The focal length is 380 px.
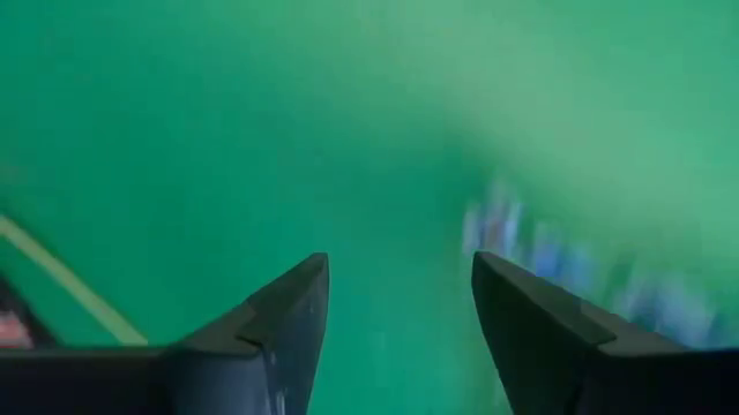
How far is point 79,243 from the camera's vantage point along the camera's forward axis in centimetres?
24.5

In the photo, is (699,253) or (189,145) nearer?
(699,253)

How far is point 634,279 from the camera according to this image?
6.57 inches

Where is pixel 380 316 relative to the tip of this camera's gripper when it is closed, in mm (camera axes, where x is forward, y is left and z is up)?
(91, 4, -41)

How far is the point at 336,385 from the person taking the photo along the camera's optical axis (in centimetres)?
21.4

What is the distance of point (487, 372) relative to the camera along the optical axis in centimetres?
19.0

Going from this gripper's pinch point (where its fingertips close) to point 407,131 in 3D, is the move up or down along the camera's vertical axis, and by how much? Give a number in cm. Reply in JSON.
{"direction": "up", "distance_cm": 5.4}

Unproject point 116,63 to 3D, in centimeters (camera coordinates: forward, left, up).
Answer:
(21.5, 14.7, 8.2)

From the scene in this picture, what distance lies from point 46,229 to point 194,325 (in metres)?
0.12

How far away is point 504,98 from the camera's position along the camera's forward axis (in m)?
0.17

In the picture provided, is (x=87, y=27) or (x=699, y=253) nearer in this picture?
(x=699, y=253)

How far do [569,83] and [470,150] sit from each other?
50mm

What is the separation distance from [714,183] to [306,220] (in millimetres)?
184

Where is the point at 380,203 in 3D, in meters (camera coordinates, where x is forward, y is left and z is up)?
(0.190, -0.006, 0.001)

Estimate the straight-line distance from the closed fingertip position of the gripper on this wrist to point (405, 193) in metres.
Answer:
0.08

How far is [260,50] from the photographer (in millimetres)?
192

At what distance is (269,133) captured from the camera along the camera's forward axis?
0.653 ft

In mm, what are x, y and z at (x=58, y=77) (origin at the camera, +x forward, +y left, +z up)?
(227, 190, 78)

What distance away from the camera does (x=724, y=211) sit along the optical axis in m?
0.15

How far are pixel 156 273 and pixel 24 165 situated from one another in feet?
0.39

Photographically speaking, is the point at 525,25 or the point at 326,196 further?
the point at 326,196

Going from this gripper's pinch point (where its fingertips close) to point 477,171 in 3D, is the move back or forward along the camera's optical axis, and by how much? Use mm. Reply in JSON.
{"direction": "forward", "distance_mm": 67}

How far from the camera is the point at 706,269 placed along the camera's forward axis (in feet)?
0.52

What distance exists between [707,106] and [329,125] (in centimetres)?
16.2

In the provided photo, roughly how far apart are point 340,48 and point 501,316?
146 millimetres
